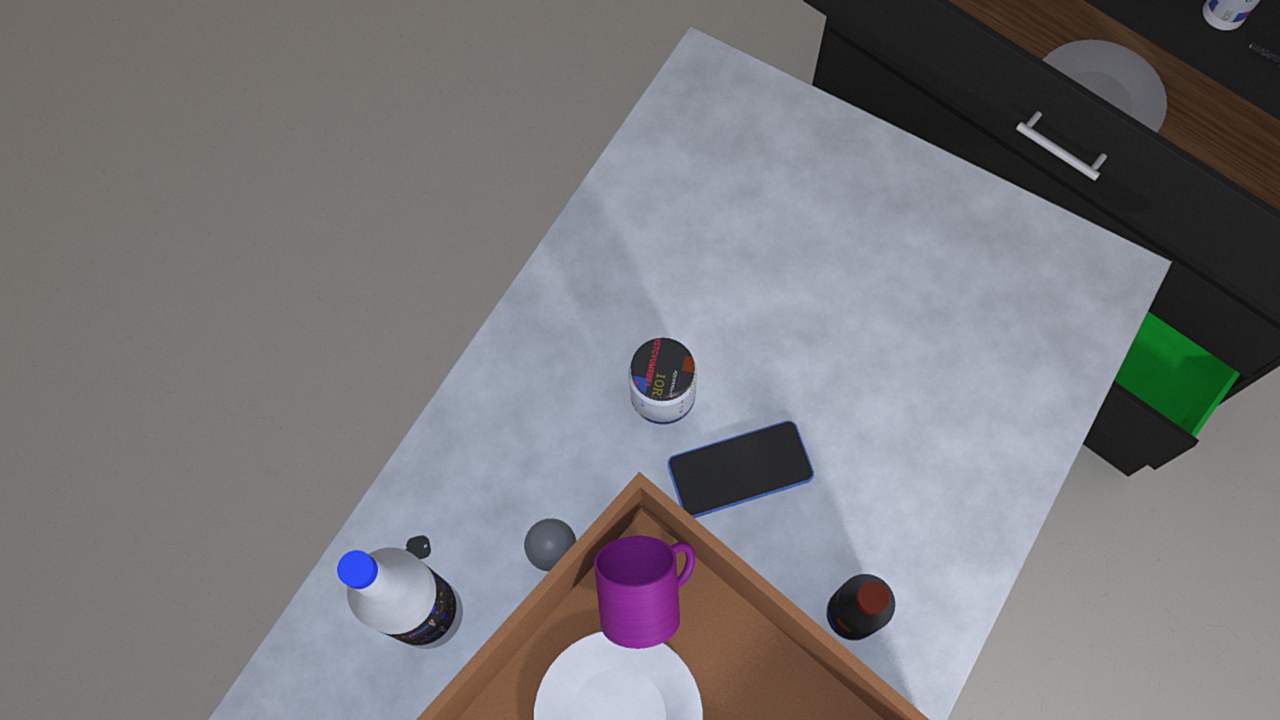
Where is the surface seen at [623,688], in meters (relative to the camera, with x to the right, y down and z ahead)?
(-0.017, 0.345, 1.173)

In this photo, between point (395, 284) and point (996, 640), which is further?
point (395, 284)

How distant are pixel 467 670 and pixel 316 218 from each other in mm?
1394

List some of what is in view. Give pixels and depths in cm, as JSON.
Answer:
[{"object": "bottle", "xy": [860, 607], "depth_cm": 108.4}, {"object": "ball", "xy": [548, 543], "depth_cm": 117.7}]

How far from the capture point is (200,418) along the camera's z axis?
210.7cm

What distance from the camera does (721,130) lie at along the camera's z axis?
140.4cm

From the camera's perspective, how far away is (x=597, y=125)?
230.2 centimetres

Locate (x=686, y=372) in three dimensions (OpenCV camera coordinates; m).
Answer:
(0.050, 0.013, 1.194)

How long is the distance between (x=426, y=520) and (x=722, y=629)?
1.140 feet

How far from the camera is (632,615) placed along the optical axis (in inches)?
43.92

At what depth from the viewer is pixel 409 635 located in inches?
42.48

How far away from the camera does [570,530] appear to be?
47.15 inches

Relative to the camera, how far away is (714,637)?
1193 mm

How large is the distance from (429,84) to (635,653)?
5.016 ft

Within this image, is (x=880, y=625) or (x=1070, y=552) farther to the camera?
(x=1070, y=552)

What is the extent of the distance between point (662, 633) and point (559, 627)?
5.01 inches

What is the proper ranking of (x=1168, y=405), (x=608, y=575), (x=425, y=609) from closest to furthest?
(x=425, y=609) < (x=608, y=575) < (x=1168, y=405)

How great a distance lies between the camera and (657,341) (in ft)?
3.96
